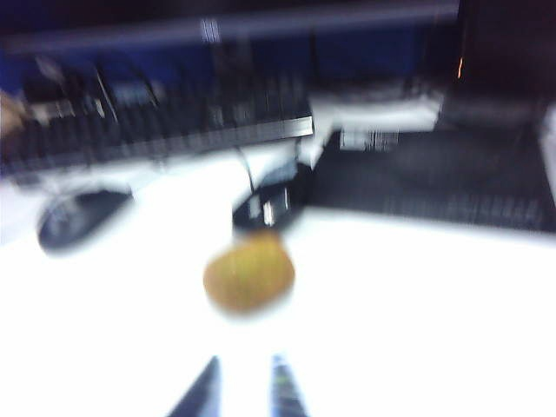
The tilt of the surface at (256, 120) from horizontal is 9 degrees.
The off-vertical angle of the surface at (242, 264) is 79 degrees.
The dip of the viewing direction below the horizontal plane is 37 degrees.
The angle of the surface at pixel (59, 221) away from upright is 70 degrees.
